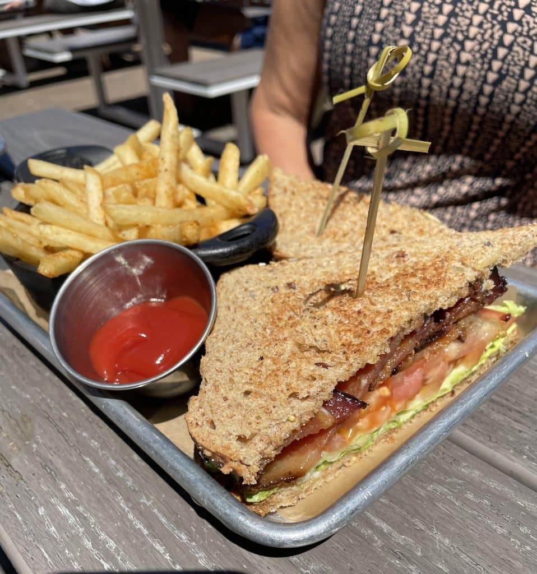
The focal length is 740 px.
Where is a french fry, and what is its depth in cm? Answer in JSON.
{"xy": [163, 215], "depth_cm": 41.8}
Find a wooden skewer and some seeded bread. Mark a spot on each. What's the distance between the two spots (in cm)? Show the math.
Wooden skewer: at (372, 214), depth ≈ 32.8 cm
Seeded bread: at (356, 458), depth ≈ 36.5 cm
Offset across the image ≈ 11.6 cm
Depth offset = 36.5 - 32.8 = 3.7 cm
Distance = √(offset across the image² + depth offset²) = √(11.6² + 3.7²) = 12.2 cm
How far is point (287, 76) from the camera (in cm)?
61.4
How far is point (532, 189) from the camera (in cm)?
48.7
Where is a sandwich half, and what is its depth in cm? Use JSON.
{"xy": [341, 220], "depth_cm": 46.3}
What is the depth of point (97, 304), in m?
0.401
